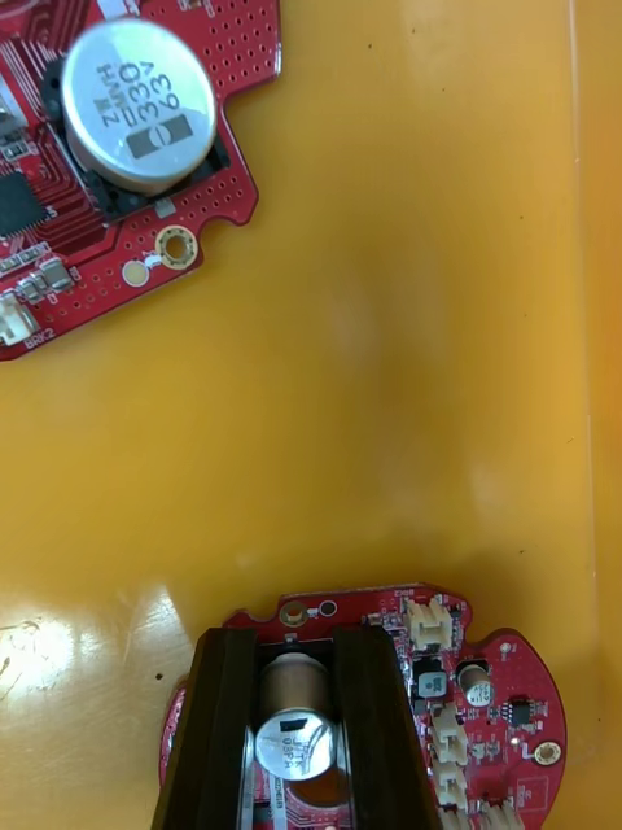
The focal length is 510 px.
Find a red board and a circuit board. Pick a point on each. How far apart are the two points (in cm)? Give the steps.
Red board: at (236, 47), depth ≈ 7.0 cm
Circuit board: at (493, 730), depth ≈ 10.7 cm
Offset across the image ≈ 12.9 cm
Depth offset = 10.7 − 7.0 = 3.7 cm
Total distance = √(offset across the image² + depth offset²) = √(12.9² + 3.7²) = 13.4 cm
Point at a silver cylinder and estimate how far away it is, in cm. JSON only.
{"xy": [297, 730], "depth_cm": 8.4}
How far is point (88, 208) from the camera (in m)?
0.067
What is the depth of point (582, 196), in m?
0.095
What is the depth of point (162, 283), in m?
0.074
